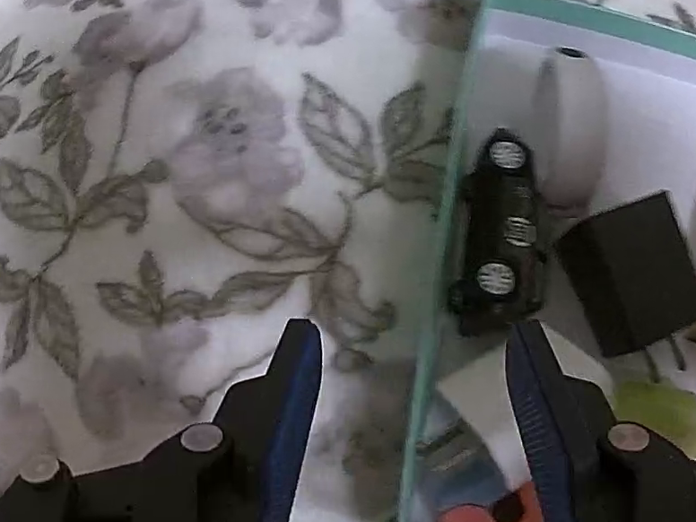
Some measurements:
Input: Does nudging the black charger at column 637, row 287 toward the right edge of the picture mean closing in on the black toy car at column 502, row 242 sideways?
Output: No
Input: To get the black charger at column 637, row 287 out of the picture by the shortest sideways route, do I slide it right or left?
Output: Right
